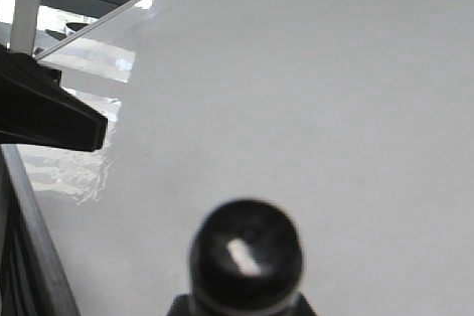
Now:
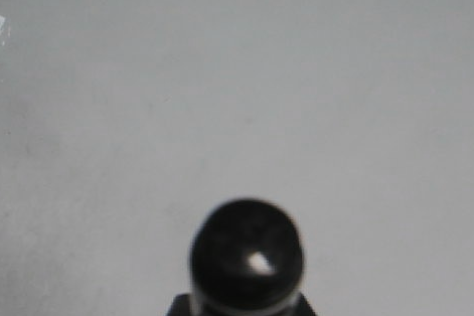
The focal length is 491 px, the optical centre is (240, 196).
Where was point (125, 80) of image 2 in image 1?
[250, 152]
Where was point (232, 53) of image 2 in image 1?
[340, 119]
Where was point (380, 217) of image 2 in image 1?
out of view
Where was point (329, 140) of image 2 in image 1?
[439, 189]
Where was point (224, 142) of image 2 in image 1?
[343, 199]
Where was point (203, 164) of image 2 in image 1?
[327, 220]
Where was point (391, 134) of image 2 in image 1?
out of view
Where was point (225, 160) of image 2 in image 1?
[346, 215]
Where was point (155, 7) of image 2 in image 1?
[267, 86]
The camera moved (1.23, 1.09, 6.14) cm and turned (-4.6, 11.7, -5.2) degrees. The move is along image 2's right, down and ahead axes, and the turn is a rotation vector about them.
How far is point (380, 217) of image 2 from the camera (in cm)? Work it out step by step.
Same point in image 1: out of view, so can't triangulate
Estimated depth ~ 28.0 cm
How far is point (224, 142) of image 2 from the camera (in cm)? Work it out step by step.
Same point in image 1: (343, 199)
Lens distortion: small
With the camera's turn undone = (343, 199) rotated by (4.6, -11.7, 5.2) degrees = (243, 164)
Disparity in y = 164 - 142 = 22 px
Pixels from centre = 164 - 196 = -32 px
Depth = (focal length * move down - pixels from centre * move ahead) / disparity = (491 * 1.09 - (-32) * 6.14) / 22 = (535.19 - (-196.48)) / 22 = 731.67 / 22 = 33.3 cm
